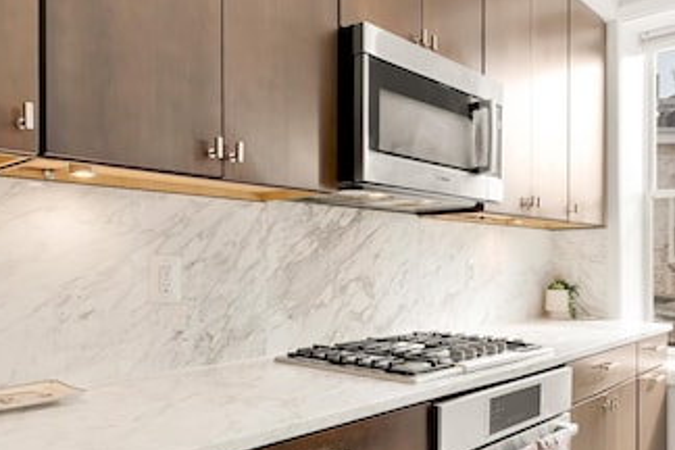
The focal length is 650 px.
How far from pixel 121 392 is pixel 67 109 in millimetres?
653

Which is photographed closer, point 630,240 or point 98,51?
point 98,51

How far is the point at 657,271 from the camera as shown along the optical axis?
3.39m

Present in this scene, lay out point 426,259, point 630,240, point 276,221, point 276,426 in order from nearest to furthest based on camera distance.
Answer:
point 276,426, point 276,221, point 426,259, point 630,240

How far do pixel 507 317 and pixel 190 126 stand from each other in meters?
2.13

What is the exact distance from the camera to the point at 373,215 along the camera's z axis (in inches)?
95.9

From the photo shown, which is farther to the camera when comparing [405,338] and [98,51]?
[405,338]

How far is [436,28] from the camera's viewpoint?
2.18 metres

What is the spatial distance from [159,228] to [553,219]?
178 centimetres

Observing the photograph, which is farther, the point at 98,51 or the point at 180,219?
the point at 180,219

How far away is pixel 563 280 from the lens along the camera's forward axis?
3.49 m

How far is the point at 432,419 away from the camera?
157cm

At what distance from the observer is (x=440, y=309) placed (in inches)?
107

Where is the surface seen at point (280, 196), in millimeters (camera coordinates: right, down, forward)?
(-163, -77, 1933)

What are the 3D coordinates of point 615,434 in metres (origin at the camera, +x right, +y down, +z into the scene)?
(1.11, 0.83, 2.48)

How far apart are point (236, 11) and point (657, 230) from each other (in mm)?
2726

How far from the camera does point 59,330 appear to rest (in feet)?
5.17

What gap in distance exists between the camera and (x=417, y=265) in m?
2.62

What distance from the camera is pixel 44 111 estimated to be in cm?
125

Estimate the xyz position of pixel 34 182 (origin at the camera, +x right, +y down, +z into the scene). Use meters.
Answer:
(-0.70, -0.09, 1.57)

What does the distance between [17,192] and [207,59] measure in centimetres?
53

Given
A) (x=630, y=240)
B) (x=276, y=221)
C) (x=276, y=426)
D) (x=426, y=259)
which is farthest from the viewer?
(x=630, y=240)

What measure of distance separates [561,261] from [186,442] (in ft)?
9.32
